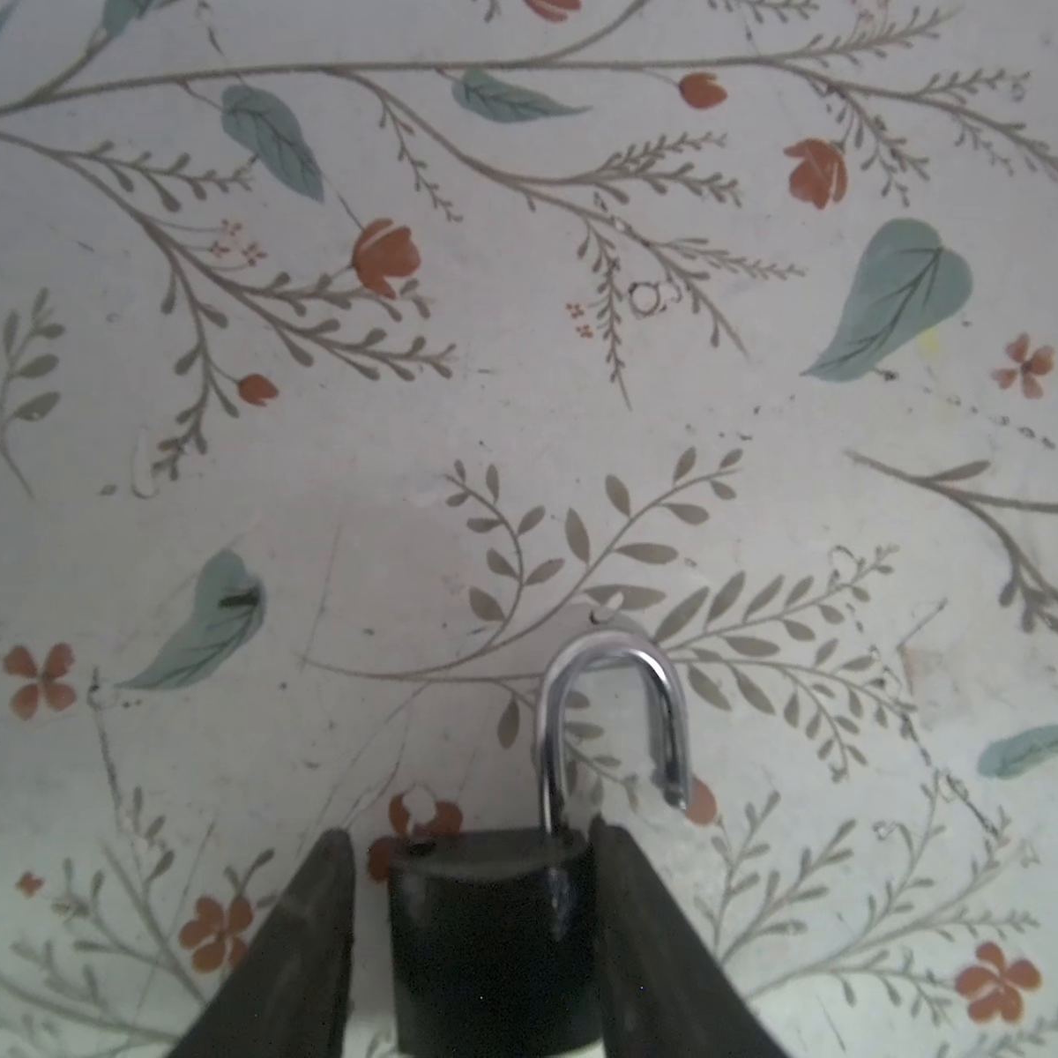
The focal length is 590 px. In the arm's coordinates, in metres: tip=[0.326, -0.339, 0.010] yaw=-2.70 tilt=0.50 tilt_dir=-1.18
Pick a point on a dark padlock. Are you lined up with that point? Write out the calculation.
Dark padlock: pixel (491, 894)
Where the gripper would land: (475, 865)
Offset right in the picture ≈ 0.002 m
Offset up in the picture ≈ 0.002 m
Picture right, in the arm's axes = (cos(yaw), sin(yaw)) = (cos(-2.70), sin(-2.70)) = (-0.904, -0.427)
Picture up, in the arm's axes = (-sin(yaw), cos(yaw)) = (0.427, -0.904)
Move = offset right * picture right + offset up * picture up = 0.002 * (-0.904, -0.427) + 0.002 * (0.427, -0.904) = (-0.001, -0.003) m
Goal = tip + move = (0.326, -0.339) + (-0.001, -0.003) = (0.325, -0.342) m
Length of the move = sqrt((-0.001)^2 + (-0.003)^2) = 0.003 m
Lined up (within 0.02 m)? 0.003 < 0.02, so yes
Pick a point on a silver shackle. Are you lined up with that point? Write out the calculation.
Silver shackle: pixel (609, 644)
Where the gripper would land: (475, 865)
Offset right in the picture ≈ 0.024 m
Offset up in the picture ≈ 0.032 m
Picture right, in the arm's axes = (cos(yaw), sin(yaw)) = (cos(-2.70), sin(-2.70)) = (-0.904, -0.427)
Picture up, in the arm's axes = (-sin(yaw), cos(yaw)) = (0.427, -0.904)
Move = offset right * picture right + offset up * picture up = 0.024 * (-0.904, -0.427) + 0.032 * (0.427, -0.904) = (-0.008, -0.039) m
Goal = tip + move = (0.326, -0.339) + (-0.008, -0.039) = (0.318, -0.378) m
Length of the move = sqrt((-0.008)^2 + (-0.039)^2) = 0.040 m
Lined up (within 0.02 m)? 0.040 >= 0.02, so no
